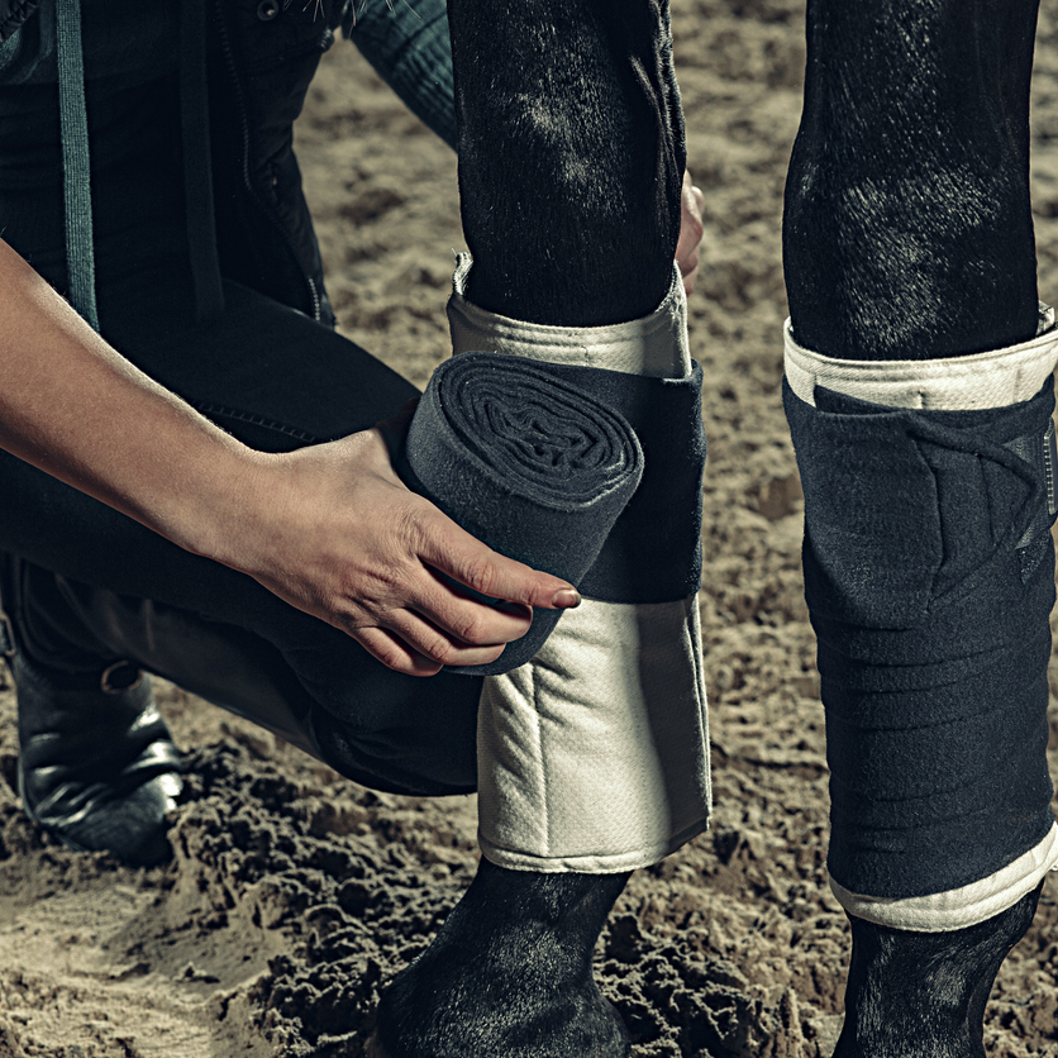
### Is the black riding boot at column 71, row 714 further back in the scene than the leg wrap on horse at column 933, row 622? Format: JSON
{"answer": true}

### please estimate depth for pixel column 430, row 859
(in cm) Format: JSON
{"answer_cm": 147.8}

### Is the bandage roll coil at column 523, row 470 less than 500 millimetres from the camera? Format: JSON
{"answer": false}

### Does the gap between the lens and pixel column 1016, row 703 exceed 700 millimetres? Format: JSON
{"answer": true}

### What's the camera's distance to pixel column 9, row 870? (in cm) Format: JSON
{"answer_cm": 148.0}

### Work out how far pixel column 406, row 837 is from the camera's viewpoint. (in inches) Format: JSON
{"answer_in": 59.0}

